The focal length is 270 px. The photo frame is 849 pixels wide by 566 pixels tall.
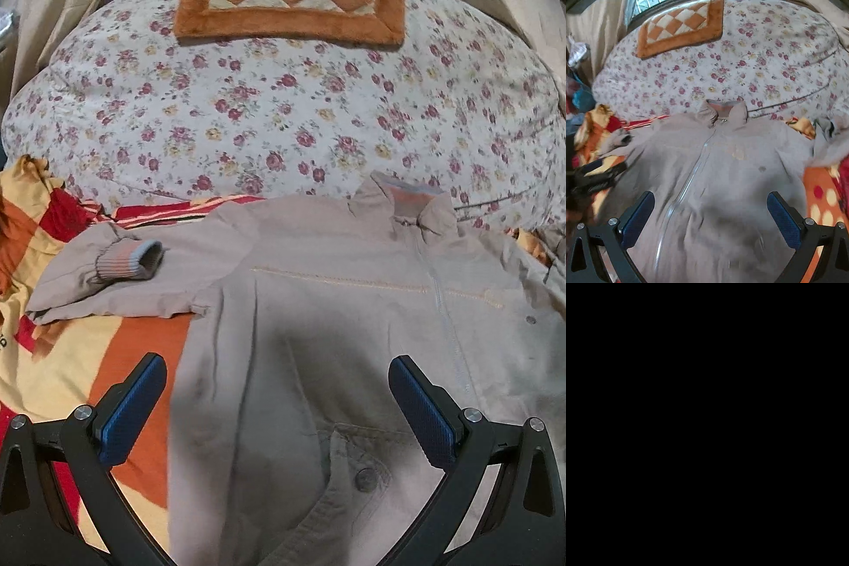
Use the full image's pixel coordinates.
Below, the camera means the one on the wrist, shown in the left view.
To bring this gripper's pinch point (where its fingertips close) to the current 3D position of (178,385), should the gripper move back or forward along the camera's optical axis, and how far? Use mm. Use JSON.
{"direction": "forward", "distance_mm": 34}

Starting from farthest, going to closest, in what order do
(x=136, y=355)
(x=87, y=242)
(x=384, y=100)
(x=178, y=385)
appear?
1. (x=384, y=100)
2. (x=87, y=242)
3. (x=136, y=355)
4. (x=178, y=385)

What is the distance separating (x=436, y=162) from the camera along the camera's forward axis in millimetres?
361

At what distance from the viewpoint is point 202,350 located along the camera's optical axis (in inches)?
7.24

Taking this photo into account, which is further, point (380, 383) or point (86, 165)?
point (86, 165)

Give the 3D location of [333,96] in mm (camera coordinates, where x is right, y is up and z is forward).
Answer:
(81, 295, 344)

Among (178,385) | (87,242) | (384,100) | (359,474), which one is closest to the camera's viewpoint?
(359,474)

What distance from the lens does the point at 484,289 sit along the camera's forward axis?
261mm

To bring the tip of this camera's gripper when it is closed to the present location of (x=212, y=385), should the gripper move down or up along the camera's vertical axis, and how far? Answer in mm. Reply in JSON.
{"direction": "down", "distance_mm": 29}

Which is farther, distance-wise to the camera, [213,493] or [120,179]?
[120,179]

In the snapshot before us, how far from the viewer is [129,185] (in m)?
0.376

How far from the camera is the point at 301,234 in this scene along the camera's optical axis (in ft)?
1.048

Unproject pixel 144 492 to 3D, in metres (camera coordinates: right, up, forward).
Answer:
(-0.092, -0.140, 0.121)

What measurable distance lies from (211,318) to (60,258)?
20.5 cm

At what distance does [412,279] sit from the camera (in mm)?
266

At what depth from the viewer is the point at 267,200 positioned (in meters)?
0.363

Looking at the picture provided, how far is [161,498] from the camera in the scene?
120mm

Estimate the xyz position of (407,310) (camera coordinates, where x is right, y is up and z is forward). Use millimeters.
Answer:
(117, -26, 233)

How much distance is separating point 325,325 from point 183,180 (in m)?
0.315

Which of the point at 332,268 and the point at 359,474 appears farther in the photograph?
the point at 332,268

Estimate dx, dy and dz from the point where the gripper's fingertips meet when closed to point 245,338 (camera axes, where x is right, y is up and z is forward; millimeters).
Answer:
(-24, -4, 59)

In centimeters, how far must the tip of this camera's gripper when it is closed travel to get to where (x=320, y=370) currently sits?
6.6

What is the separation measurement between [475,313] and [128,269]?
0.352m

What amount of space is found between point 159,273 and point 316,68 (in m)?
0.388

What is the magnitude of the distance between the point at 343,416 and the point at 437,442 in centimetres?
10.4

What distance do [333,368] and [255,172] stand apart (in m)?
0.303

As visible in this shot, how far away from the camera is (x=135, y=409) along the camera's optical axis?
0.248 feet
